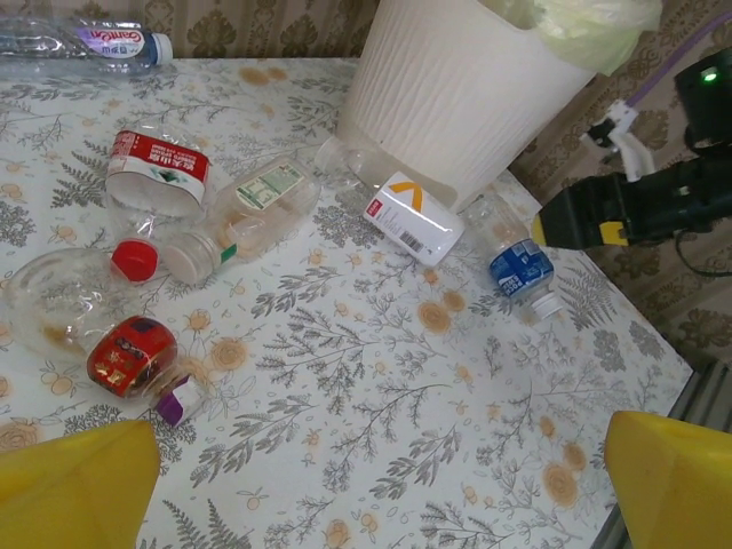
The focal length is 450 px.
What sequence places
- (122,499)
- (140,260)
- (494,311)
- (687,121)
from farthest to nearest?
(494,311) > (687,121) > (140,260) > (122,499)

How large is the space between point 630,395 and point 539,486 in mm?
213

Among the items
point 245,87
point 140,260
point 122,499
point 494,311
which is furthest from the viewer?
point 245,87

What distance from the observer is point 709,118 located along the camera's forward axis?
34.5 cm

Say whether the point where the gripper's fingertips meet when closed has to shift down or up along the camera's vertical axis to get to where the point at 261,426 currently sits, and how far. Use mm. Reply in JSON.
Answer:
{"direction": "down", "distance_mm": 83}

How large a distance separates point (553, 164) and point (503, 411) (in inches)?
19.13

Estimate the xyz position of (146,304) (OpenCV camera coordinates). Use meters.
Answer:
(-0.183, 0.024, 0.365)

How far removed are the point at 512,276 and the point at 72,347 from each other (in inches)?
17.12

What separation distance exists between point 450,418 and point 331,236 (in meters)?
0.226

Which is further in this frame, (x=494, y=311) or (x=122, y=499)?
(x=494, y=311)

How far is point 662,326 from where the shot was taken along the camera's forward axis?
0.716 meters

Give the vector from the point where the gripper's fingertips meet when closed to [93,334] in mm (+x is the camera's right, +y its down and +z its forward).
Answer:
(-191, 6, 208)

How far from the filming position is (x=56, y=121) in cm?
43.0

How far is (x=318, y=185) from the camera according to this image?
0.454 metres

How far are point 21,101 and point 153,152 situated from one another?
0.483 ft

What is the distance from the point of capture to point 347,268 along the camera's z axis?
475 millimetres

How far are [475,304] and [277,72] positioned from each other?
426 mm

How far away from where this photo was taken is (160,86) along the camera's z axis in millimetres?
517

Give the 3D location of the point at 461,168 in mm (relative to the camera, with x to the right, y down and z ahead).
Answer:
(105, -123, 513)

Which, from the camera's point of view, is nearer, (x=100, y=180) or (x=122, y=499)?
(x=122, y=499)

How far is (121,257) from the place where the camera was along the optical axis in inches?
13.29

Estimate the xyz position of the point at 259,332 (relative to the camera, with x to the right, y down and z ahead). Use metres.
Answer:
(-0.097, 0.050, 0.391)

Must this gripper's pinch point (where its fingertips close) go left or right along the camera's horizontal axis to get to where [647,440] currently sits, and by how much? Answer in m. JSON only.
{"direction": "right", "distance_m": 0.048}

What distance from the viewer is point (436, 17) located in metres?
0.405

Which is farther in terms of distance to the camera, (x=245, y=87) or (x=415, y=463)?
(x=245, y=87)

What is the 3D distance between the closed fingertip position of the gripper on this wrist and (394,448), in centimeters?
30.9

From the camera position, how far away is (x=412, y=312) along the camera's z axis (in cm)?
47.6
